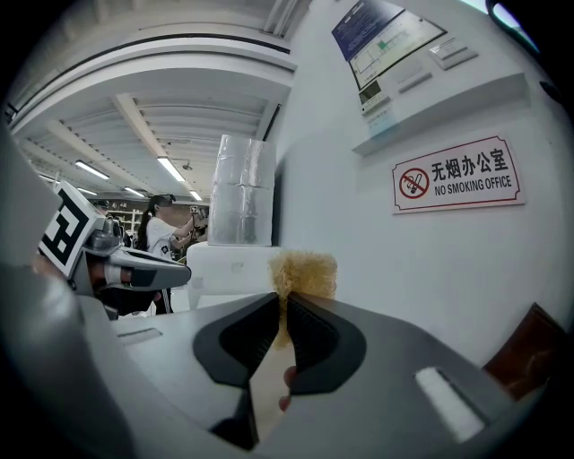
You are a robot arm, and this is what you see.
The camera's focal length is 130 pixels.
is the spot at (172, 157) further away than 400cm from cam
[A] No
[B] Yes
A
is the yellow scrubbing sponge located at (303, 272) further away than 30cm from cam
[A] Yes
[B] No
B
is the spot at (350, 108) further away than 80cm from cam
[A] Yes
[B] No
B
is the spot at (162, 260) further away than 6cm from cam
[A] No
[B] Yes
B
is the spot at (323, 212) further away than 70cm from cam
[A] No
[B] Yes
A
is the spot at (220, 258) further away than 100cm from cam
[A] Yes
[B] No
B
